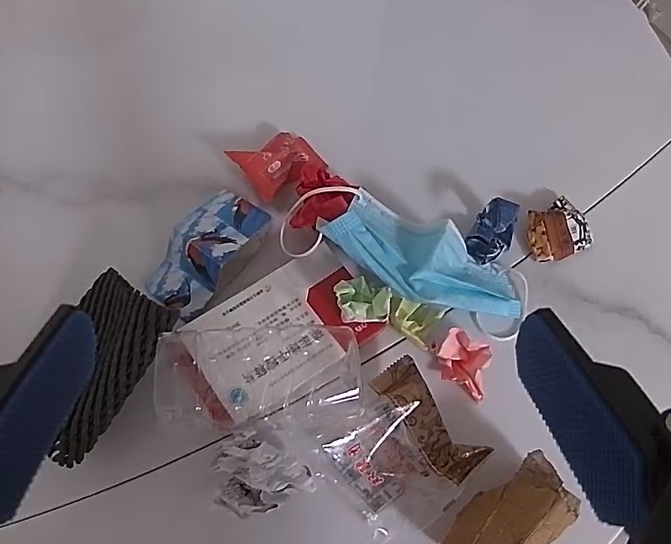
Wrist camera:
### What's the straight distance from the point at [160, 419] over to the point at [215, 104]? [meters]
0.287 m.

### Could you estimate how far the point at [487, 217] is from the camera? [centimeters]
41.0 cm.

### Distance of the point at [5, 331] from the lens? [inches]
14.2 in.

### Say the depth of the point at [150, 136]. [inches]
17.3 in.

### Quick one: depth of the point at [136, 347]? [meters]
0.309 m.

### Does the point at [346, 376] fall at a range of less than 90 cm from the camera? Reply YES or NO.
YES.

